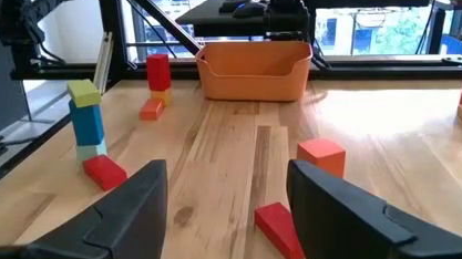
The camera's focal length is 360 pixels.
left/right distance from the fingertips to the orange block seen at (320, 152)
Measure in cm.
=> right 9 cm
What is the distance that the fingertips are from the red block seen at (274, 218), in cm?
=> 25 cm
how far is the green block seen at (84, 93) off the gripper centerline, left or right, in cm?
=> left 14 cm
Could you estimate how far the orange block seen at (320, 152) is from the camera, in cm?
=> 31 cm
find the forward offset of the green block seen at (84, 93) from the fingertips along the gripper's pointing direction
Measure in cm.
=> 30 cm
